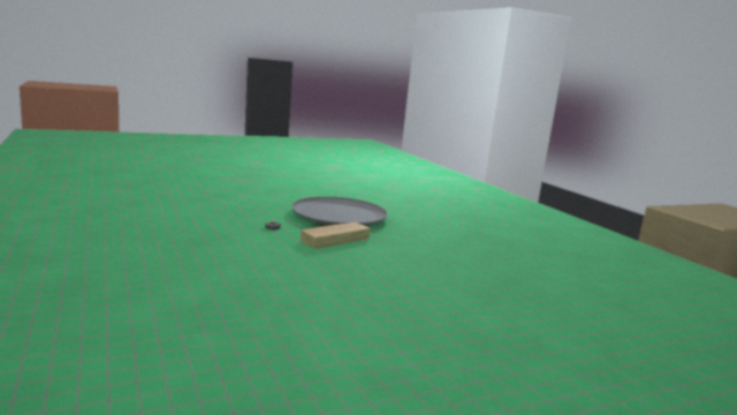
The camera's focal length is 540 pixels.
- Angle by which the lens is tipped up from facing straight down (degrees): 75 degrees
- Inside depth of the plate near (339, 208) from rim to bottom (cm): 1.1 centimeters
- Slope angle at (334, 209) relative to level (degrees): 1 degree
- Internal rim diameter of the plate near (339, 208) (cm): 16.7 centimeters
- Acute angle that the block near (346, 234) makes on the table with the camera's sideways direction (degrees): 41 degrees
